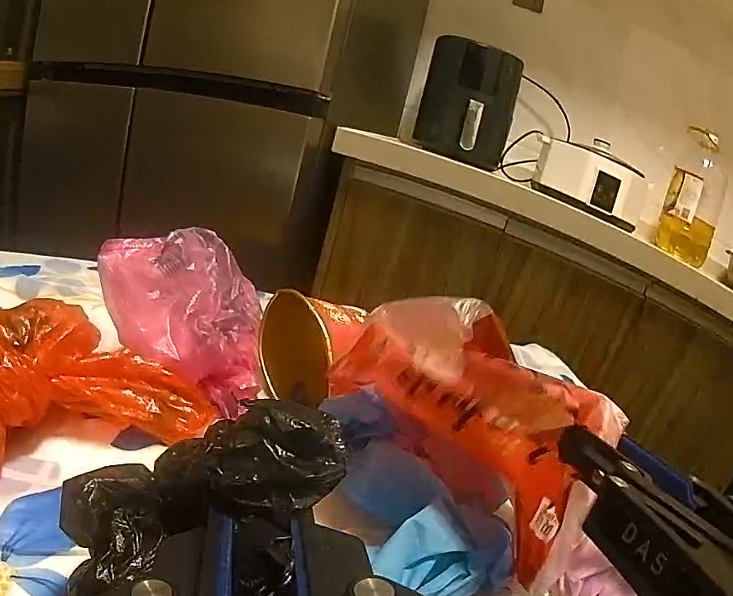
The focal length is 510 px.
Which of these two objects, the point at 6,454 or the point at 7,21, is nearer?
the point at 6,454

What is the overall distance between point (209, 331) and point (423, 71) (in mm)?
1325

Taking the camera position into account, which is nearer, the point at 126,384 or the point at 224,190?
the point at 126,384

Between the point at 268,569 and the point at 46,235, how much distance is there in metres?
1.16

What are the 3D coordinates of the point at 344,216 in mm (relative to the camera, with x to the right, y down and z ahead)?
(-38, -154, 963)

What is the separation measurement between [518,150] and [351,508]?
1.24 metres

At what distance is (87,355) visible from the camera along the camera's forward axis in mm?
213

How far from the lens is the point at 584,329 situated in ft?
2.94

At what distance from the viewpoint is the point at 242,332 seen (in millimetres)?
285

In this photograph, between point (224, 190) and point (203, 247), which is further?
point (224, 190)

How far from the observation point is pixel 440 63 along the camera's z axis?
44.73 inches

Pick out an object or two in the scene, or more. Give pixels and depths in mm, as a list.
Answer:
- black bag (240,468): 99 mm

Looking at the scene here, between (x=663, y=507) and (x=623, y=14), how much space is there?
1527mm

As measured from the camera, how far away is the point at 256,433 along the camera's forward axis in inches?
4.19

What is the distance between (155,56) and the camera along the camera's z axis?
81.7 cm

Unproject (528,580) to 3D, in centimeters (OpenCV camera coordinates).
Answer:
(7.1, 10.8, 17.6)

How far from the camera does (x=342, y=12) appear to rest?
757mm

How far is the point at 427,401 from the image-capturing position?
8.37 inches
